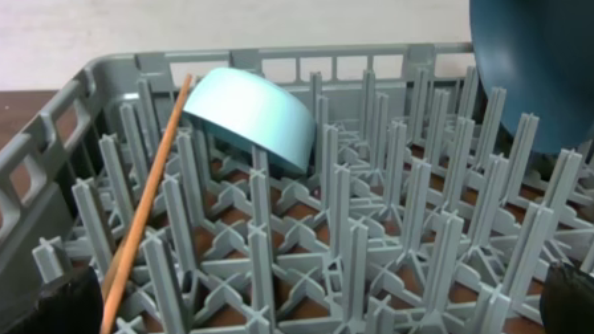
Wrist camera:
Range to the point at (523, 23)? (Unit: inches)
14.6 in

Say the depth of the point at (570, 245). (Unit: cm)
31.5 cm

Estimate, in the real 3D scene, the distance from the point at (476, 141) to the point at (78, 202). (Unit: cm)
36.1 cm

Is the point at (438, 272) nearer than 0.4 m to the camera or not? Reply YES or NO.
YES

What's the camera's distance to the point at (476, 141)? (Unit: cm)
43.4 cm

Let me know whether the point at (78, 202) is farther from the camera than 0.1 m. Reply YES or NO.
YES

